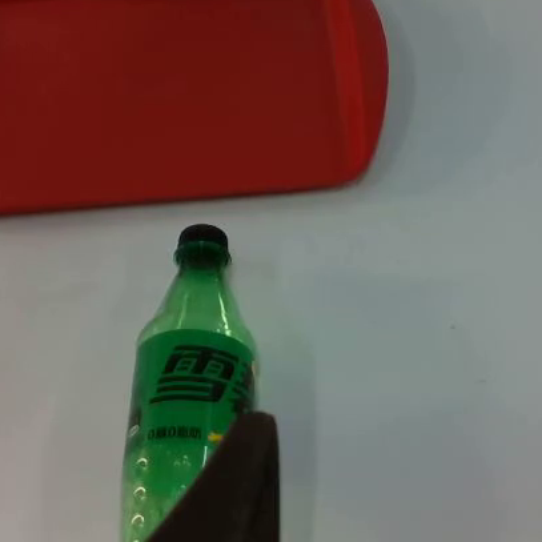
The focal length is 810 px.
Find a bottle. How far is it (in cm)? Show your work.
Pixel: (195, 372)
Edge pixels: (134, 379), (253, 393)
Size in the image = √((253 - 134)² + (393 - 379)²) = 120 px
Physical size ≈ 5.7 cm
Distance from the camera = focal length × physical size / size in the image = 810 × 5.7 / 120 = 38.5 cm
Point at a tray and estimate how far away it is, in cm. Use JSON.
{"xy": [164, 85], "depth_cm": 59.9}
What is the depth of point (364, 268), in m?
0.49
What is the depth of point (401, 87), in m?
0.59
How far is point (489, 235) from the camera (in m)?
0.50
